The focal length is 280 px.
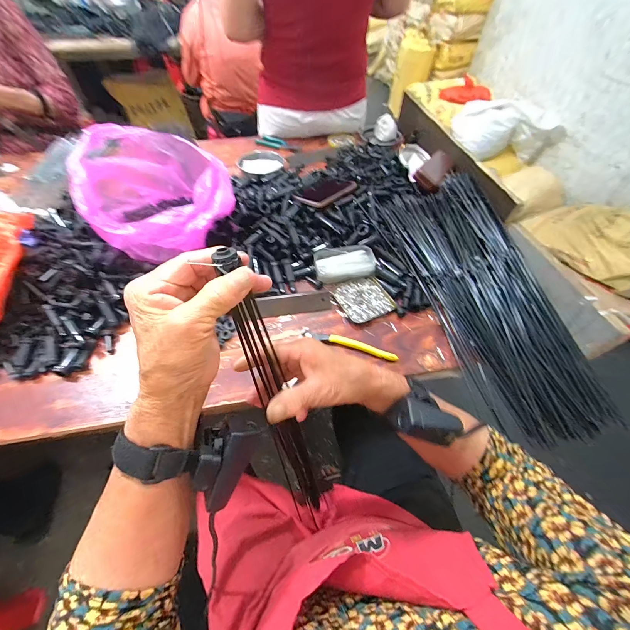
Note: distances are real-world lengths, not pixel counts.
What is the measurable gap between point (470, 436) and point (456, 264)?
345 millimetres

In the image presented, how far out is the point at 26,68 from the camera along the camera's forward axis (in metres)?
0.90

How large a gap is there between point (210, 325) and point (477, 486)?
0.33 m

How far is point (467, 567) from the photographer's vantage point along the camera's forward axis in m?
0.23

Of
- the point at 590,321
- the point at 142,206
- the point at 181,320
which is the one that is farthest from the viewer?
the point at 142,206

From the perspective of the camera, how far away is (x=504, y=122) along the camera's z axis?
150.8 cm

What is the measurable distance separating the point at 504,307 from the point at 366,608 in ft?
1.52

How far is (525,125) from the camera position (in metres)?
1.47

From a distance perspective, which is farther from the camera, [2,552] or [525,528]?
[2,552]

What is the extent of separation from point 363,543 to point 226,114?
1.71 meters

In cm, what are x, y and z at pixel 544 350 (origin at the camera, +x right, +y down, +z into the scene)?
(36.5, 5.7, 44.4)

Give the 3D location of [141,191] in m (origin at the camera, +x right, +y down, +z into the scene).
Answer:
(-0.363, -0.259, 0.584)

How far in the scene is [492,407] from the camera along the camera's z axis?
0.43m

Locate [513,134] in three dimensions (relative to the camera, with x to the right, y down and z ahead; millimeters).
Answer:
(1105, -1002, 1550)

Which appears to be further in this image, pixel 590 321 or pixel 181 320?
pixel 590 321

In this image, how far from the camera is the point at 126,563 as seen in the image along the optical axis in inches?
7.78

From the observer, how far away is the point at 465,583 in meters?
0.21

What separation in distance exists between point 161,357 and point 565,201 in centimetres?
204.0

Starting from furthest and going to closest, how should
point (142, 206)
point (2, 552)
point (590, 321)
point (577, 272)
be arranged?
point (577, 272) > point (2, 552) > point (142, 206) > point (590, 321)

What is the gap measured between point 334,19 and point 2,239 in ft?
2.93

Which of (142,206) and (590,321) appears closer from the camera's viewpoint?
(590,321)

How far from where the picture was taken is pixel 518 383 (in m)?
0.43

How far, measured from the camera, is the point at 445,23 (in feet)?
6.15
